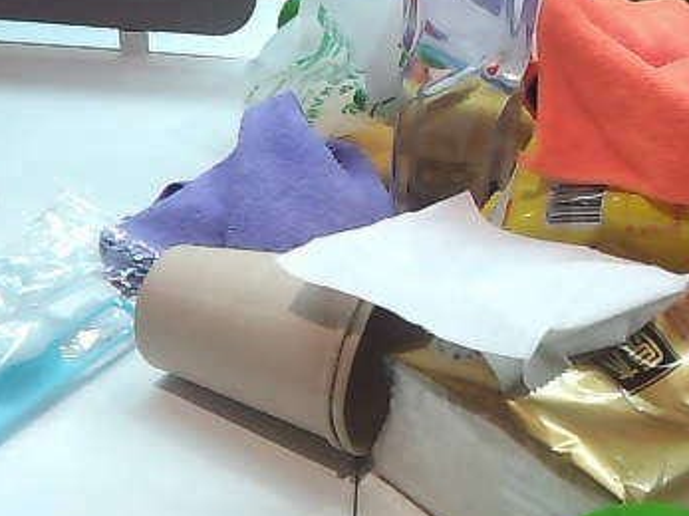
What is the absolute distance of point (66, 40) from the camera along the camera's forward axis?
0.797 metres

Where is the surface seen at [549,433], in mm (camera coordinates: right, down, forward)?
(64, 55, 278)

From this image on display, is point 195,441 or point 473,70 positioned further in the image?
point 473,70

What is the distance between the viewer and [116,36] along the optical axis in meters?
0.814

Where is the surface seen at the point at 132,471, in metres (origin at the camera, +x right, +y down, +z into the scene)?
(-0.078, 0.079, 0.338)

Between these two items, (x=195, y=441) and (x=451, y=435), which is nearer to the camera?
(x=451, y=435)

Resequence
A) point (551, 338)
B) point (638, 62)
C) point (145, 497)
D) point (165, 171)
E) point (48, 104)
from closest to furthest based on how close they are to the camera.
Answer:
point (551, 338)
point (145, 497)
point (638, 62)
point (165, 171)
point (48, 104)

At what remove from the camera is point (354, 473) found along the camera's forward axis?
1.114 feet

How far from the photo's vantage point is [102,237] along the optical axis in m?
0.433

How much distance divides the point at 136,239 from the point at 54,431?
0.114 m

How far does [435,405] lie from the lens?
0.302 metres

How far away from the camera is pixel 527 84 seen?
446 mm

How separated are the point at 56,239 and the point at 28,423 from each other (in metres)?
0.098

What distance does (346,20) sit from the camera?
0.541 m

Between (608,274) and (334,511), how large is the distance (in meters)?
0.133

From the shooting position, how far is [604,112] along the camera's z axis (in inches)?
15.00

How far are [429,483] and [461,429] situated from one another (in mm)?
30

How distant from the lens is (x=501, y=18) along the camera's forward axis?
42.9cm

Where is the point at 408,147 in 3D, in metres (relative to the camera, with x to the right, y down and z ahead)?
(0.033, -0.057, 0.467)

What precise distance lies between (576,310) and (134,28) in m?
0.558

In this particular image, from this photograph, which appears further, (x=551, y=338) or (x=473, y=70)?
(x=473, y=70)

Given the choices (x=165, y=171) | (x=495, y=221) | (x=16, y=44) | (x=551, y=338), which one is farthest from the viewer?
(x=16, y=44)

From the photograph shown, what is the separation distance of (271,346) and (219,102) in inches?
15.49
